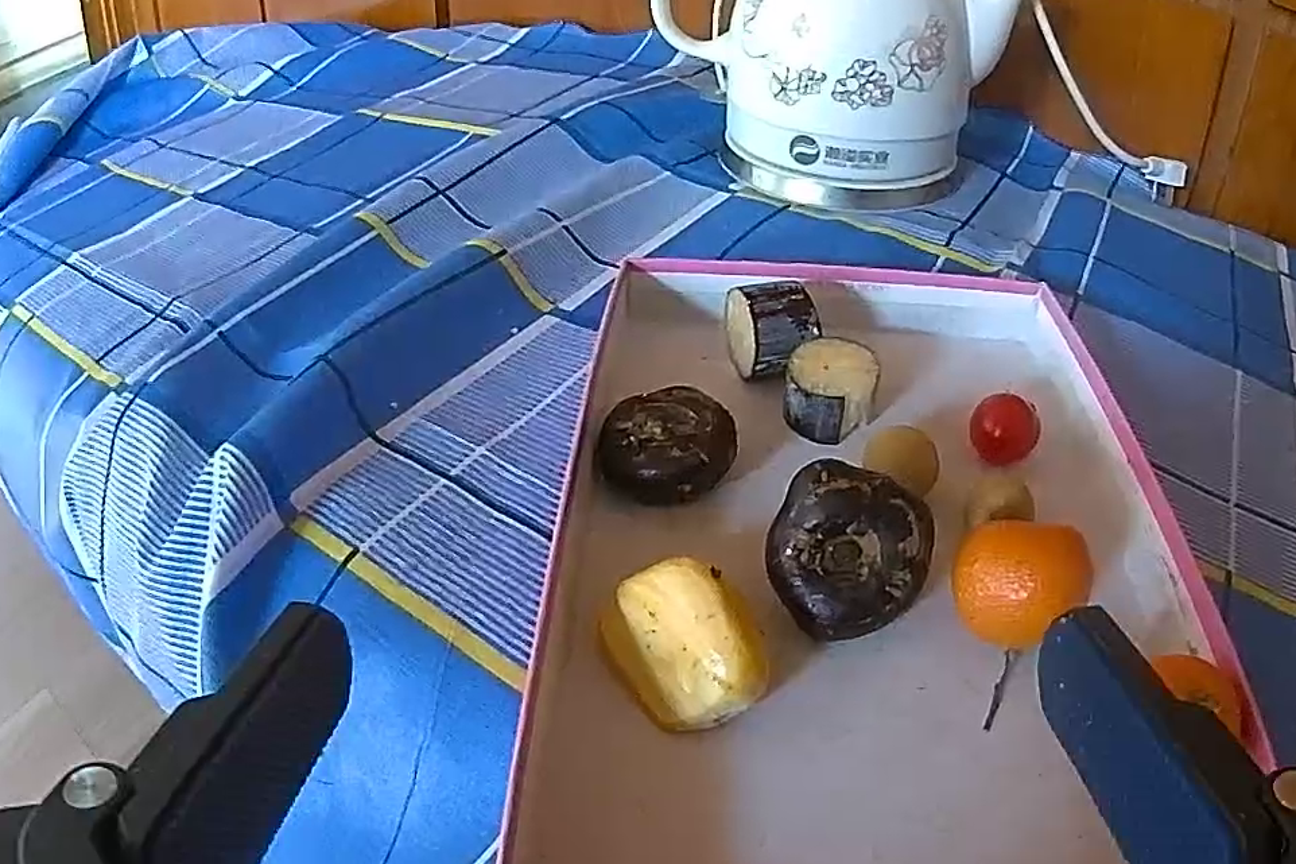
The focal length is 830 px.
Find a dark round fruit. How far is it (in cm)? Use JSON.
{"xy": [666, 445], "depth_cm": 25.9}
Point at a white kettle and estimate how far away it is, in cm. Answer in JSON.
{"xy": [852, 55], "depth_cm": 41.4}
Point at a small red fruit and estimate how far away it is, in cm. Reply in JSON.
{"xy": [1002, 426], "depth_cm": 27.7}
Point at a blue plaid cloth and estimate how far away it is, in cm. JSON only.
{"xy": [262, 317], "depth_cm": 34.0}
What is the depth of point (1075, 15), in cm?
51.5
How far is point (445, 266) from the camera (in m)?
0.353
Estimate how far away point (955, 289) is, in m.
0.341
